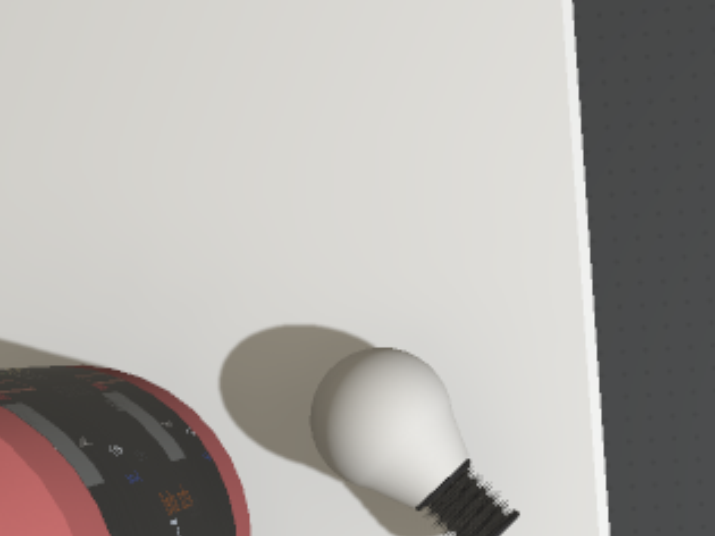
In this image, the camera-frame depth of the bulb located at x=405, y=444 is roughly 12.7 in.
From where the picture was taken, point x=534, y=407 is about 13.5 in away.
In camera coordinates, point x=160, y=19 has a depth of 14.0 in.
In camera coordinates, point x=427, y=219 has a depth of 13.7 in.
